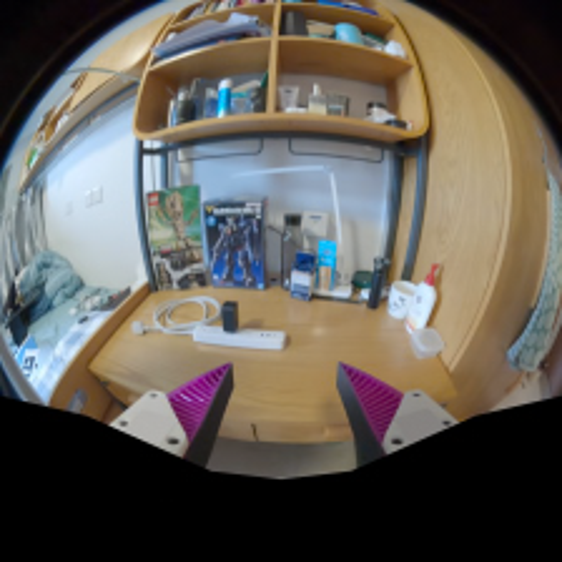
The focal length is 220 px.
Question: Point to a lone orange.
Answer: I can't find the lone orange in this picture.

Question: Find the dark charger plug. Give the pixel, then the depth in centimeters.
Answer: <229, 314>, 48 centimeters

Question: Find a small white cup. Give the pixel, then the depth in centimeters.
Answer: <410, 302>, 54 centimeters

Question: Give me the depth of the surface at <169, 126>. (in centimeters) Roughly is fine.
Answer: 45 centimeters

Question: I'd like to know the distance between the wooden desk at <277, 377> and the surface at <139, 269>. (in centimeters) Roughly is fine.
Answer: 90 centimeters

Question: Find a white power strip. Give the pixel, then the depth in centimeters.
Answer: <242, 332>, 51 centimeters

